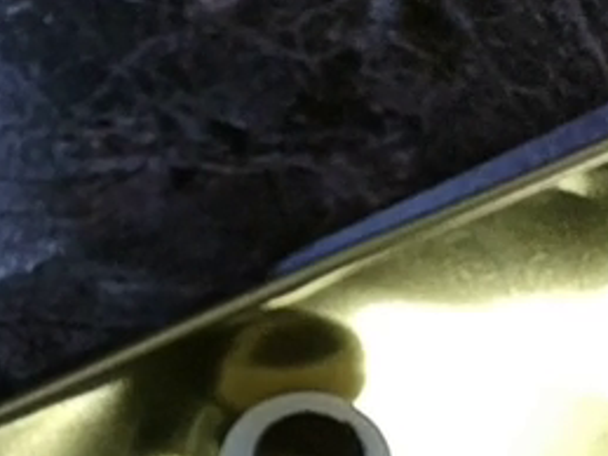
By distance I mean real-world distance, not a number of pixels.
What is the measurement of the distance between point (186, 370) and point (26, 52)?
36 mm

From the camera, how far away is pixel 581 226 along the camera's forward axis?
0.076 meters

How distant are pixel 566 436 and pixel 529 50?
0.043 meters

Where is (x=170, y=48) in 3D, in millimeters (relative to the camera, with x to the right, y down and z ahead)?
(-12, -16, 70)

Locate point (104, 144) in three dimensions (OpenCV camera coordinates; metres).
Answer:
(-0.019, -0.008, 0.074)

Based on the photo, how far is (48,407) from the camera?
0.273ft

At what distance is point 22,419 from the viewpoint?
0.274ft

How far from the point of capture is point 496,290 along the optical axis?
7.8 centimetres

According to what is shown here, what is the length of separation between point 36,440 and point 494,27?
0.213 feet

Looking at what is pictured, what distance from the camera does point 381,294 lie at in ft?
0.257

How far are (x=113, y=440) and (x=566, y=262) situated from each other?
0.052 metres

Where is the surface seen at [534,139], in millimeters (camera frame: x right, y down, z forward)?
(22, -8, 75)

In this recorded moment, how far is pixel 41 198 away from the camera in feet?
0.248

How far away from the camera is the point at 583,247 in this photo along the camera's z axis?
3.02 inches

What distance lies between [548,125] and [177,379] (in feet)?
0.147

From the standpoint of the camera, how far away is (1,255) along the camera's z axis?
0.078m

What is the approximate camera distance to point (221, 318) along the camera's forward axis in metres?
0.078
